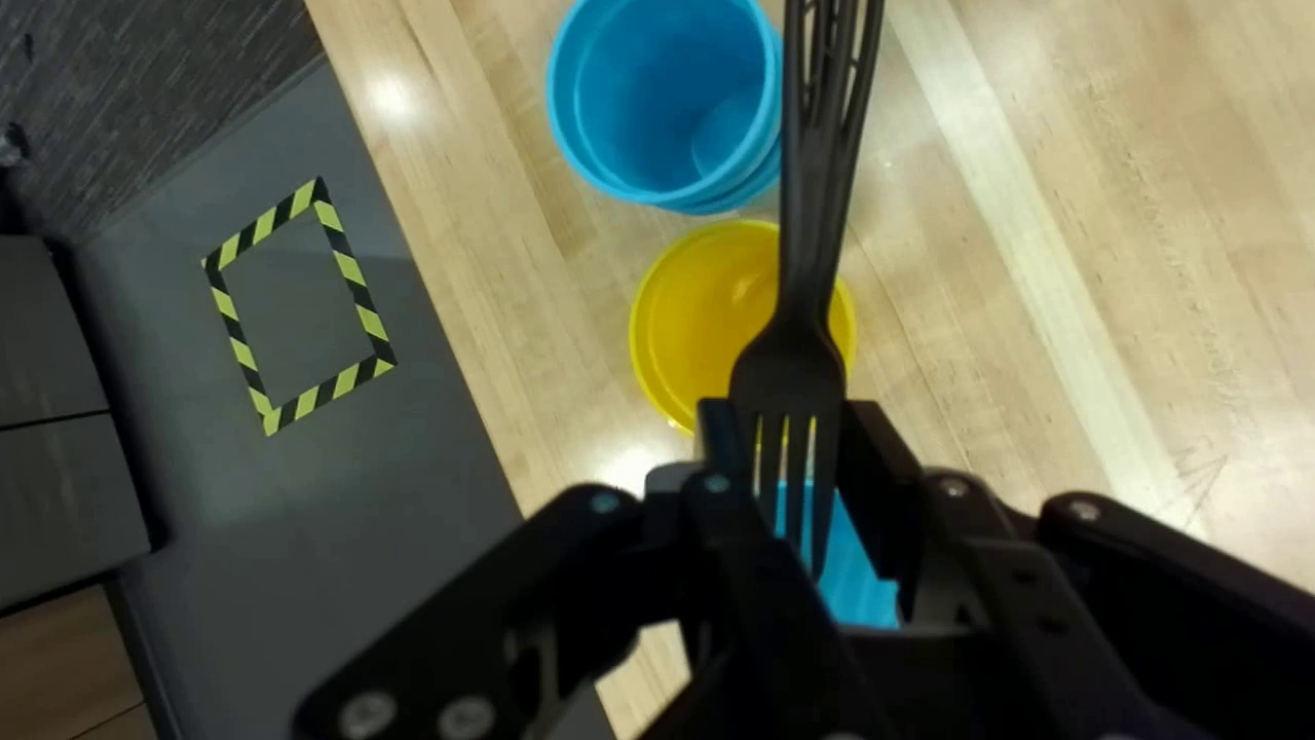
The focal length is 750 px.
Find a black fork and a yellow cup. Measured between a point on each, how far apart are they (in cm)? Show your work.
Black fork: pixel (791, 371), depth ≈ 16.9 cm
Yellow cup: pixel (692, 318), depth ≈ 30.6 cm
Gap in the image plane ≈ 2.7 cm
Depth gap = 30.6 - 16.9 = 13.7 cm
Straight-line distance = sqrt(gap in the image plane^2 + depth gap^2) = sqrt(2.7^2 + 13.7^2) = 14.0 cm
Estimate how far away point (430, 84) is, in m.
0.47
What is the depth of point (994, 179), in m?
0.36
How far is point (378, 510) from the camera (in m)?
1.80
